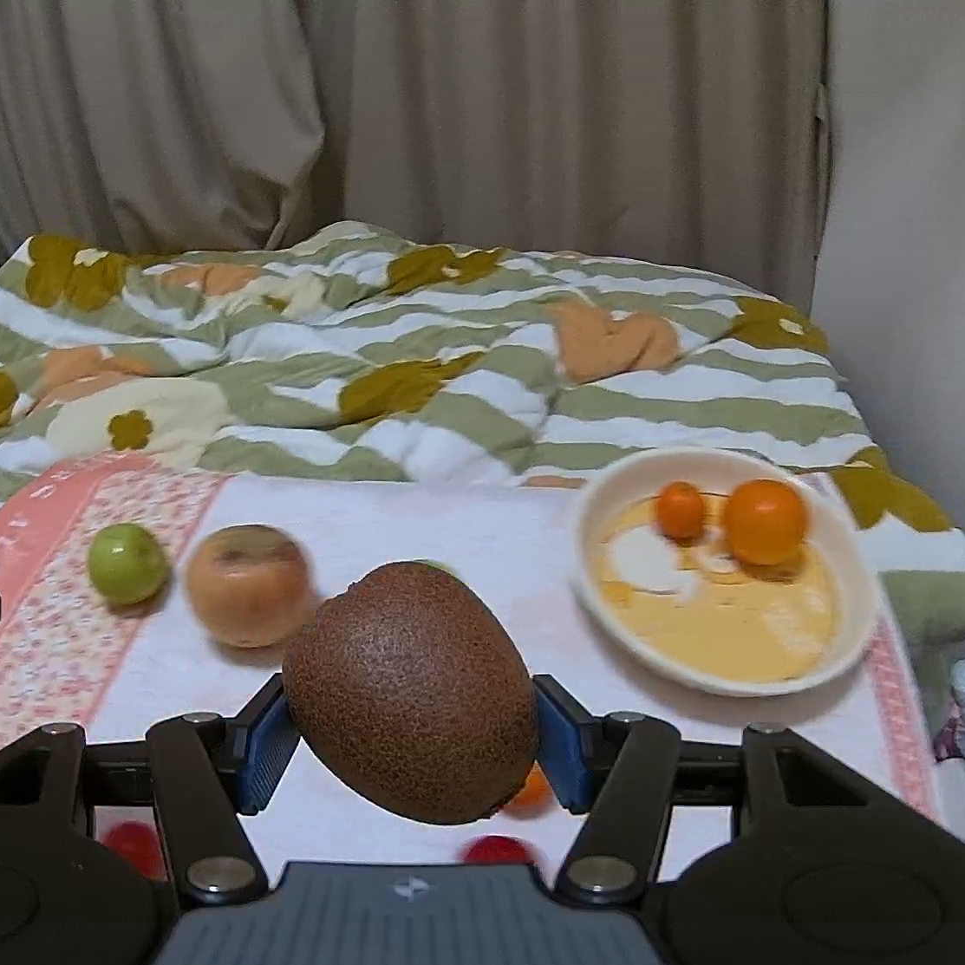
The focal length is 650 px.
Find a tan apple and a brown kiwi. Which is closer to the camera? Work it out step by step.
Tan apple: pixel (249, 585), depth ~ 32.9 cm
Brown kiwi: pixel (411, 690), depth ~ 11.5 cm
Compare the depths: 11.5 < 32.9
Answer: brown kiwi
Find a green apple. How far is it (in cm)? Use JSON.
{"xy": [127, 562], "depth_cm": 37.4}
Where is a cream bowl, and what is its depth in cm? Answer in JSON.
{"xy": [851, 637], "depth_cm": 30.4}
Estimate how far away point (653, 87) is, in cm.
104.5
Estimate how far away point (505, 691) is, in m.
0.120
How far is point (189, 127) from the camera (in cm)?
117.5
